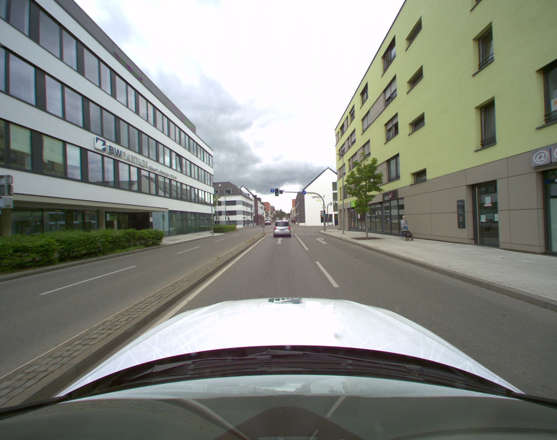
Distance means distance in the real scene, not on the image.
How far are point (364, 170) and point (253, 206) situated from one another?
66250 millimetres

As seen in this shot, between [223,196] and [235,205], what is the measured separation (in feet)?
14.3

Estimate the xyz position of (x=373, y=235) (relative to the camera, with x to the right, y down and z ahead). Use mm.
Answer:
(7394, 1354, 16967)

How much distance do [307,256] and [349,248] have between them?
3.58 meters

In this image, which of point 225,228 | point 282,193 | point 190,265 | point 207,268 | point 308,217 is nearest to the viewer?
point 207,268

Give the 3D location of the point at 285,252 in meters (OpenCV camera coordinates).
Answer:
(0.14, 1.57, 9.68)

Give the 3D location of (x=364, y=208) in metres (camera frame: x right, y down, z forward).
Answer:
(5.90, -0.74, 14.88)

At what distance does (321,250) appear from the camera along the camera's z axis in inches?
414

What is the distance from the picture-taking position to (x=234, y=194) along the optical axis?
190ft

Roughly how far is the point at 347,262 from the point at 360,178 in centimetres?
987

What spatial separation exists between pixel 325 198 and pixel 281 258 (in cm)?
5193

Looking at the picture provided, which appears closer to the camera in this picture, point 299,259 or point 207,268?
point 207,268

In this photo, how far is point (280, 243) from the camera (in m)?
13.6

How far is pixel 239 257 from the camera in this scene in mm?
8670

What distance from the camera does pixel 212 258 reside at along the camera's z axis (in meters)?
8.53

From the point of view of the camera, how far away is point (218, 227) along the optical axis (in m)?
32.8

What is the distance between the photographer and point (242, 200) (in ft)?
195

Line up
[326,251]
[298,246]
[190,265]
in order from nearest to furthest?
1. [190,265]
2. [326,251]
3. [298,246]

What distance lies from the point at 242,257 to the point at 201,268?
259 cm

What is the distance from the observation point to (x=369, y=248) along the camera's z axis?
10.7 meters

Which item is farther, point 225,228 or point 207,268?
point 225,228

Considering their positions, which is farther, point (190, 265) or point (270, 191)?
point (270, 191)

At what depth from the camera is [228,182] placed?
6232cm
